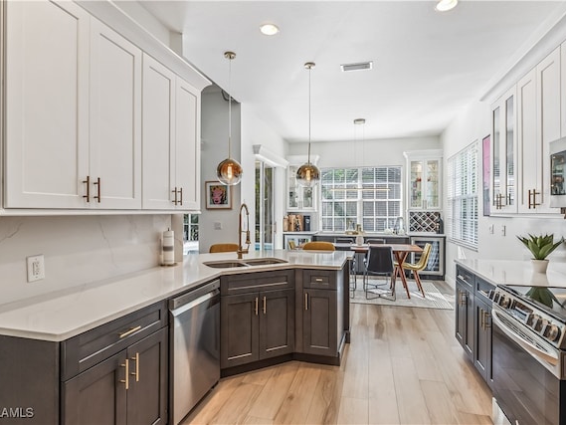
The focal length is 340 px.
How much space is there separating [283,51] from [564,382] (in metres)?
3.15

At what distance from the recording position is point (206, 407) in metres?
2.30

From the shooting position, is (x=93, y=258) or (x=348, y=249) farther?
(x=348, y=249)

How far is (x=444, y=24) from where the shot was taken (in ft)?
9.14

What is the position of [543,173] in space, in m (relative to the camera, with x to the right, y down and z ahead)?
(1.84, -0.27, 2.38)

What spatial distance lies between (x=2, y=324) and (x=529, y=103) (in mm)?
3493

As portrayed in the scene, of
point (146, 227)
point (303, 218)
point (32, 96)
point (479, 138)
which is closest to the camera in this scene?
point (32, 96)

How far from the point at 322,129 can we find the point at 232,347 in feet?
15.6

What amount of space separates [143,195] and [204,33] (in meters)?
1.65

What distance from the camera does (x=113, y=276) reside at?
230cm

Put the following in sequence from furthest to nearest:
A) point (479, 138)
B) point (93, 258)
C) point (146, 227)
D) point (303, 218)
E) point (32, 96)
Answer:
1. point (303, 218)
2. point (479, 138)
3. point (146, 227)
4. point (93, 258)
5. point (32, 96)

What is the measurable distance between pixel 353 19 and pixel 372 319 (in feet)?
10.8

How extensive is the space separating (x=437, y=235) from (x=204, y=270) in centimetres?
523

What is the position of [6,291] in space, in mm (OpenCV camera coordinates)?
(-1307, 371, 1596)

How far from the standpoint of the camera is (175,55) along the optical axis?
7.90 feet

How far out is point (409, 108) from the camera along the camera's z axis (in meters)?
5.16

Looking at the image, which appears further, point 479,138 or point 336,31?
point 479,138

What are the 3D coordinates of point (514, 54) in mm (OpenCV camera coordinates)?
(2275, -1553, 3304)

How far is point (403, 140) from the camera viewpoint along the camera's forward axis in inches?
284

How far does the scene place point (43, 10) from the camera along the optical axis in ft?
4.86

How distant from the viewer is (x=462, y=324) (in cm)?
302

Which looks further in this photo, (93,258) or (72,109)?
(93,258)

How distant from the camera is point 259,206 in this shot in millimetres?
5973
